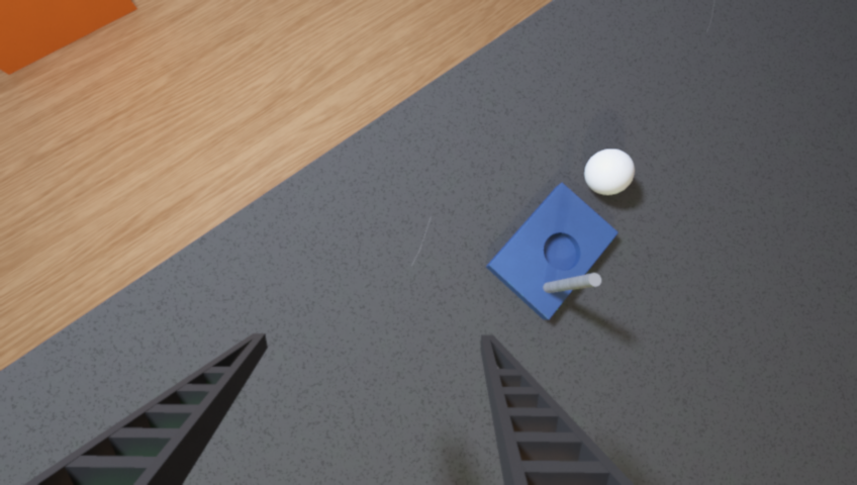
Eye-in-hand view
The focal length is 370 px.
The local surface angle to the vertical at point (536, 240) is 90 deg.
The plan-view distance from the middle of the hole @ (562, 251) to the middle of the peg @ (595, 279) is 0.027 meters.
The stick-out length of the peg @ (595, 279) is 0.057 meters.
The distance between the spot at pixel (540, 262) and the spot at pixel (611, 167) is 0.078 meters.
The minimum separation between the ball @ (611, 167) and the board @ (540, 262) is 0.011 meters.
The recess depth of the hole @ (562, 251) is 0.006 meters.
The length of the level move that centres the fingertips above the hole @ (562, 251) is 0.131 meters.
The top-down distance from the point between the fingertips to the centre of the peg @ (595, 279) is 0.112 meters.
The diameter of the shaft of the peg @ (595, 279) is 0.007 meters.
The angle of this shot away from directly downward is 13 deg.
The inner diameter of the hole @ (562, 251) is 0.026 meters.
